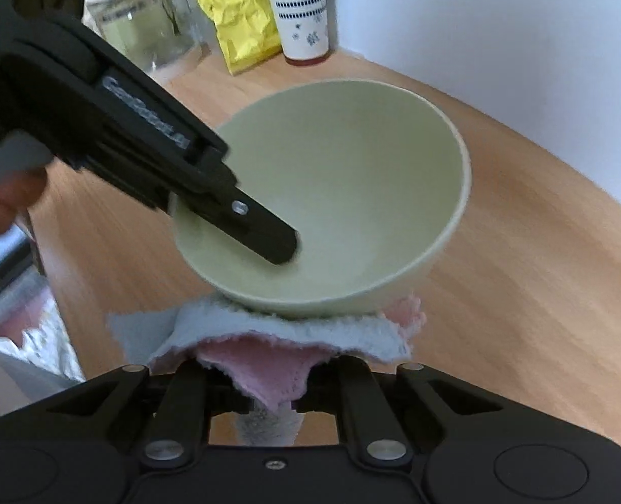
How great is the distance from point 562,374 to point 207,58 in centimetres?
62.0

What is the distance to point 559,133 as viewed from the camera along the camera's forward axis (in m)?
0.318

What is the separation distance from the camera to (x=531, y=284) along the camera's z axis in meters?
0.279

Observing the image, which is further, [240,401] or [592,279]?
[592,279]

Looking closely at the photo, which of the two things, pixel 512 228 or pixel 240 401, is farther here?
pixel 512 228

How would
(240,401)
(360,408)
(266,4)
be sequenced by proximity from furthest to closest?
(266,4)
(240,401)
(360,408)

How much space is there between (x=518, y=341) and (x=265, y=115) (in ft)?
0.803

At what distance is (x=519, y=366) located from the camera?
0.805 ft

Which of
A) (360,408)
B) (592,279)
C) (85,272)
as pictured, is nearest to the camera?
(360,408)

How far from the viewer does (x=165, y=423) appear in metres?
0.061

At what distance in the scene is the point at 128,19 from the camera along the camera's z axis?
1.360 ft

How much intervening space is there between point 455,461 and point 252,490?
3.2 cm

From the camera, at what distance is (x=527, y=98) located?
32.3 centimetres

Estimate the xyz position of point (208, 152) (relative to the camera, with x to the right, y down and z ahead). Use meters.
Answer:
(-0.037, -0.036, 0.129)

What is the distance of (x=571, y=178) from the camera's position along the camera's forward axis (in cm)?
32.8

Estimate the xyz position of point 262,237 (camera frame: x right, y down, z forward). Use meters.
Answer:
(-0.018, -0.006, 0.140)

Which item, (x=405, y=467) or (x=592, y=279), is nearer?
(x=405, y=467)

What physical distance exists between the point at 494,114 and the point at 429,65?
0.098 m

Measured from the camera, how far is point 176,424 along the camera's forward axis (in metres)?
0.061

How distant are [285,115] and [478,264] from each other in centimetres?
22.1

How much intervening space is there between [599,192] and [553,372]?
0.212 meters

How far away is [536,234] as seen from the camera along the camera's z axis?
0.995 ft

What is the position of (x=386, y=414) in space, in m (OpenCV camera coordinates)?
(0.015, 0.032, 0.068)
